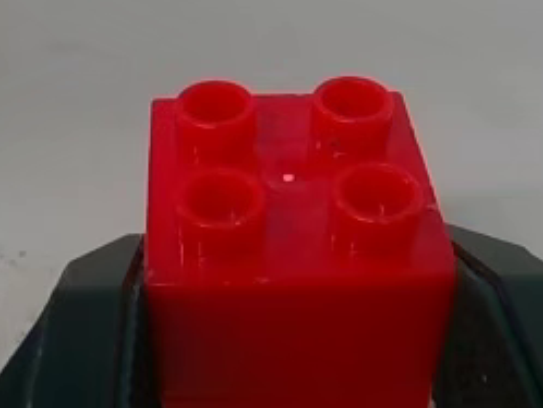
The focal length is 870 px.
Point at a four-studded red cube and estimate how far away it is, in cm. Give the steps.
Pixel: (297, 276)
Edges: (147, 287), (452, 276)
Size in pixels = √((452 − 147)² + (287 − 276)²) = 305 px
True size ≈ 2.7 cm
Distance = focal length × true size / size in pixels = 870 × 2.7 / 305 = 7.7 cm
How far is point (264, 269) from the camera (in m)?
0.078
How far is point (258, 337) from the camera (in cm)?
8.1
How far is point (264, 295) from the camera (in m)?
0.078
